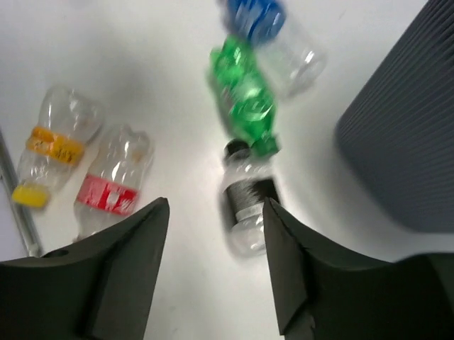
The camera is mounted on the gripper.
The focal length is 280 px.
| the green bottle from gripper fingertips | 8.2 in |
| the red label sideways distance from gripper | left 5.0 in |
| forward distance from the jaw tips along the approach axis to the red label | 3.3 in |
